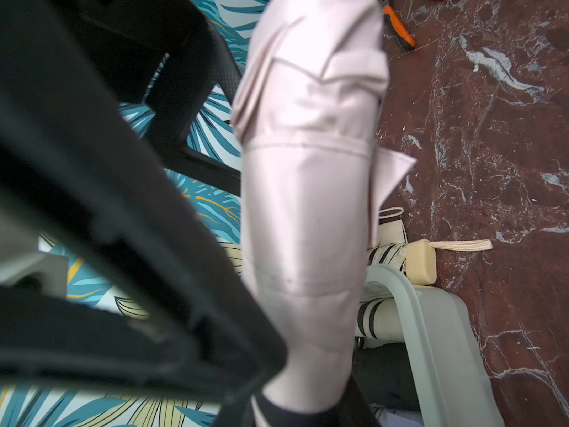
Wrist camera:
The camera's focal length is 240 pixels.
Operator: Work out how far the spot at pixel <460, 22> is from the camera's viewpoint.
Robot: around 30.4cm
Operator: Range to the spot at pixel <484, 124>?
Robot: around 26.7cm
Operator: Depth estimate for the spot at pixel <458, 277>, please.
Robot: around 26.9cm
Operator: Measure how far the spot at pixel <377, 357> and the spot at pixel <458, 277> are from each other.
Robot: around 13.6cm
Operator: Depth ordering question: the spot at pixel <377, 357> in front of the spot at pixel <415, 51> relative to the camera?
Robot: yes
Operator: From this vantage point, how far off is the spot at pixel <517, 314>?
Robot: around 22.2cm
